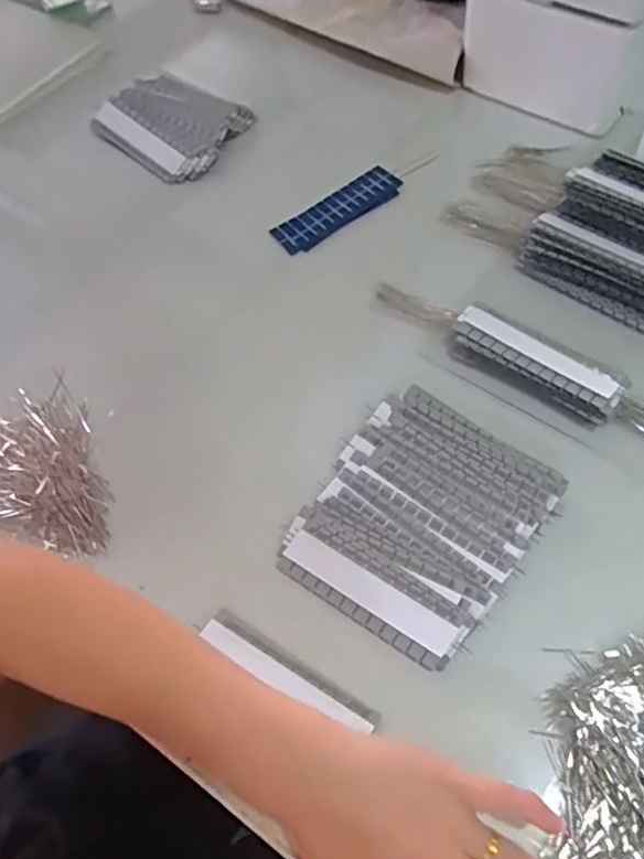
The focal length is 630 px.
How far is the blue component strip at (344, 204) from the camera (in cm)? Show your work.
Opposite edges: (280, 246), (395, 176)
Real size ≈ 12.6 cm
Size in the image = √((395 - 280)² + (246 - 176)²) = 135 px
Distance = focal length × real size / size in the image = 630 × 12.6 / 135 = 58.8 cm
